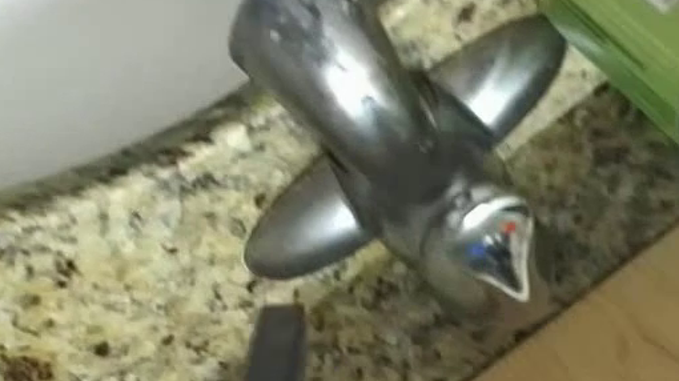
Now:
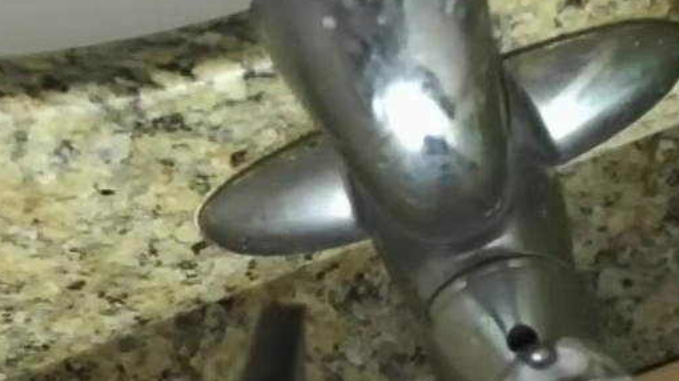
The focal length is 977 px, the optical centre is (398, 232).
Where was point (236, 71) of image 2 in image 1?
[240, 129]
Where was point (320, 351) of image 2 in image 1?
[365, 343]
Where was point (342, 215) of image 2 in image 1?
[348, 223]
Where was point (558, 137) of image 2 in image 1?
[489, 122]
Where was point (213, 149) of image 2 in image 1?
[241, 197]
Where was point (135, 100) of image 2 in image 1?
[176, 169]
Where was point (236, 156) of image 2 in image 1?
[258, 199]
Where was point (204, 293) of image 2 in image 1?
hidden
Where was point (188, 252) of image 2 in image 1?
[244, 292]
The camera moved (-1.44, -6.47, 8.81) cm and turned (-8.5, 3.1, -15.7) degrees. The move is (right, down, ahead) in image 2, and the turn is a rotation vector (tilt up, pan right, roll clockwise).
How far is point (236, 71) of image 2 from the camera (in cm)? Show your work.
In image 1: (240, 129)
Lens distortion: small
Corrected for the turn = (240, 129) rotated by (8.5, -3.1, 15.7) degrees = (236, -69)
Parallax in y = -69 - 71 = -140 px
Pixels from centre = -69 - 232 = -301 px
Depth = (focal length * move down - pixels from centre * move ahead) / parallax = (977 * (-6.47) - (-301) * 8.81) / (-140) = (-6321.19 - (-2651.81)) / (-140) = -3669.38 / (-140) = 26.2 cm
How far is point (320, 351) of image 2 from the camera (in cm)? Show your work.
In image 1: (365, 343)
Lens distortion: small
Corrected for the turn = (365, 343) rotated by (8.5, -3.1, 15.7) degrees = (304, 179)
Parallax in y = 179 - 351 = -172 px
Pixels from centre = 179 - 232 = -53 px
Depth = (focal length * move down - pixels from centre * move ahead) / parallax = (977 * (-6.47) - (-53) * 8.81) / (-172) = (-6321.19 - (-466.93)) / (-172) = -5854.26 / (-172) = 34.0 cm
